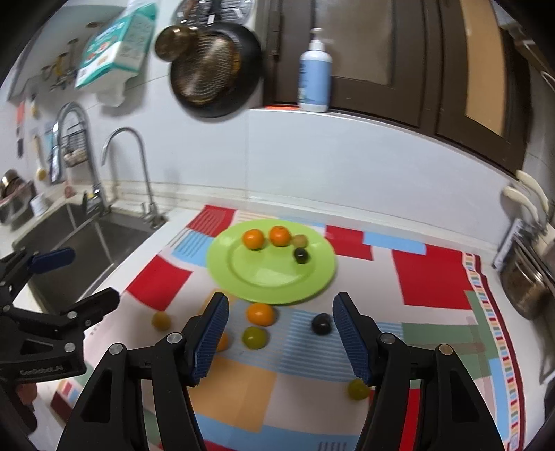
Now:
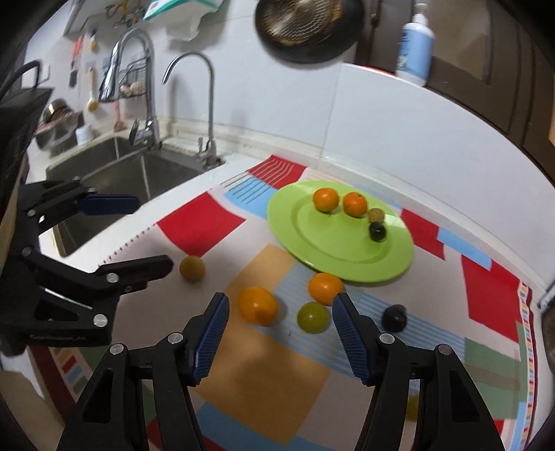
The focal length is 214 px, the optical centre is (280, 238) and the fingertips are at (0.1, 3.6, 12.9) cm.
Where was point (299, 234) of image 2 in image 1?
[235, 275]
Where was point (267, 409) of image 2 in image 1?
[236, 409]
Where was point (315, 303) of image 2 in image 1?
[253, 327]
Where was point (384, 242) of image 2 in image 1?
[308, 262]
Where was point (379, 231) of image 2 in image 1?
[302, 255]
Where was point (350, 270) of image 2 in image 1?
[282, 293]
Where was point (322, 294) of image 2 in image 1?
[258, 319]
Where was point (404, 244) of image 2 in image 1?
[325, 260]
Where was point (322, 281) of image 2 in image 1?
[256, 309]
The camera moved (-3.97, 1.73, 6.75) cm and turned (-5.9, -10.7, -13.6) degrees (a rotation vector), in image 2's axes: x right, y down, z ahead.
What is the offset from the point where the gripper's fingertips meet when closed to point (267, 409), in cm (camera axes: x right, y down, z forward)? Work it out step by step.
Same point in image 1: (236, 409)
Lens distortion: too large to triangulate
Estimated depth ≈ 12.4 cm
Right of the camera ≈ -1.0 cm
Down from the camera ≈ 13.0 cm
Offset = (right, down, depth) − fingertips = (-1.0, 13.0, 12.4) − (0.1, 3.6, 12.9) = (-1.1, 9.4, -0.5) cm
Between the fingers? no
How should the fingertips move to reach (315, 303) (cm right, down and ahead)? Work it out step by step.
Same point in image 1: (253, 327)
Lens distortion: too large to triangulate
Estimated depth ≈ 18.0 cm
Right of the camera ≈ 3.0 cm
Down from the camera ≈ 5.7 cm
Offset = (right, down, depth) − fingertips = (3.0, 5.7, 18.0) − (0.1, 3.6, 12.9) = (2.9, 2.1, 5.1) cm
Between the fingers? no
